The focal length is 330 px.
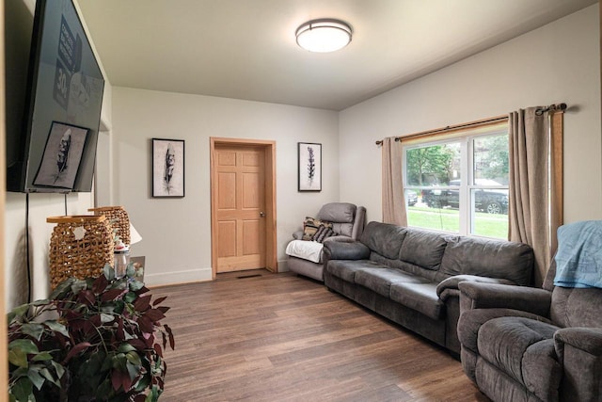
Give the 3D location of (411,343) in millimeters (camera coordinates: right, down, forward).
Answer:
(967, 1242, 2855)

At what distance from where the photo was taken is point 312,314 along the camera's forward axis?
3.49 m

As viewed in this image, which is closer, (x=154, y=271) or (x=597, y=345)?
(x=597, y=345)

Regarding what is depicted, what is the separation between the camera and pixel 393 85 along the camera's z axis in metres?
4.30

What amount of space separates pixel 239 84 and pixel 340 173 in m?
2.37

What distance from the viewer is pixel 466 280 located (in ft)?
8.46

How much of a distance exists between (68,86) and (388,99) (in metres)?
3.96

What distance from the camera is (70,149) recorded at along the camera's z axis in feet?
4.78

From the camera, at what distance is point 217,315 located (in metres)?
3.48

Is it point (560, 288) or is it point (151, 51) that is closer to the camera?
point (560, 288)

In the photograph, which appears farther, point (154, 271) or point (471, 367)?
point (154, 271)

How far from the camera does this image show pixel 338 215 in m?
5.16

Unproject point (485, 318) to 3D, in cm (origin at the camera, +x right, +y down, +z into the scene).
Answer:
(120, 76, 212)

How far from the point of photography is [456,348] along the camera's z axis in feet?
8.32

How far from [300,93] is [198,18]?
88.4 inches

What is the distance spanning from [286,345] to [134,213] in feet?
9.36

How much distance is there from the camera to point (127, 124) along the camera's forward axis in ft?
14.2

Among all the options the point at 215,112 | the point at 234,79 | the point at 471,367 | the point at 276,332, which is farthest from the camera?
the point at 215,112

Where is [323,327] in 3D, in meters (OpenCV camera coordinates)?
(0.21, 1.22, 3.17)

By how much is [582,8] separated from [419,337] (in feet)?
9.64

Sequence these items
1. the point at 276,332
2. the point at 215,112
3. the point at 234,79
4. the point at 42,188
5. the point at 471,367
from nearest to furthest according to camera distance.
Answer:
the point at 42,188, the point at 471,367, the point at 276,332, the point at 234,79, the point at 215,112

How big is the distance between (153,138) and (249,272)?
249 cm

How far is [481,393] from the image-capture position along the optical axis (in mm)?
2127
